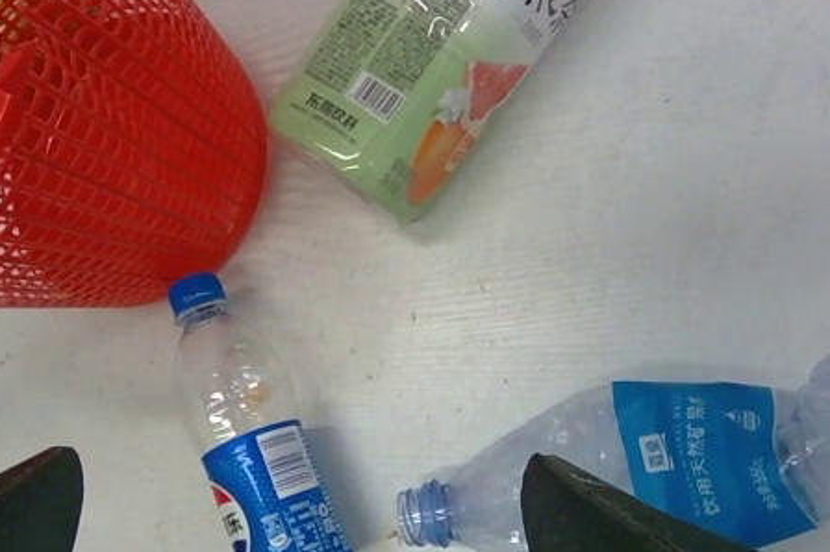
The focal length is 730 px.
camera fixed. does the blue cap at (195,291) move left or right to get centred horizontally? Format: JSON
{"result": "right"}
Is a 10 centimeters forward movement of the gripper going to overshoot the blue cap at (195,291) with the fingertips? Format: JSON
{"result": false}
